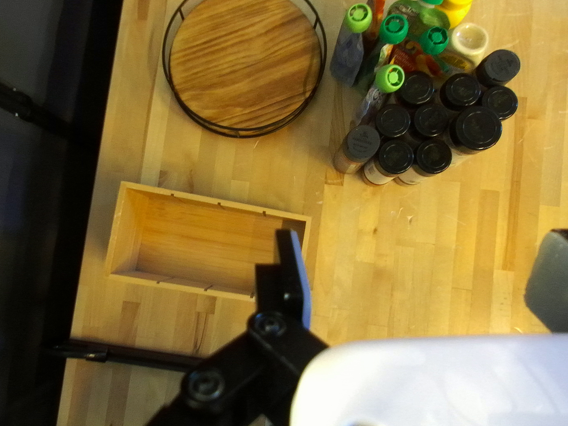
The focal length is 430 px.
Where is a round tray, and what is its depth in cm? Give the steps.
Location: (243, 48)
Opposite edges: (162, 63), (325, 63)
Size in the image = 325 - 162 = 163 px
Physical size ≈ 24.7 cm
Distance = focal length * physical size / size in the image = 430 * 24.7 / 163 = 65.2 cm
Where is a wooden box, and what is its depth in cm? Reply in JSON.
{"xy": [192, 239], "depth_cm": 63.9}
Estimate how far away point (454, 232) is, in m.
0.622
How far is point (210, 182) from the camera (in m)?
0.654
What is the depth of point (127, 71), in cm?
67.9
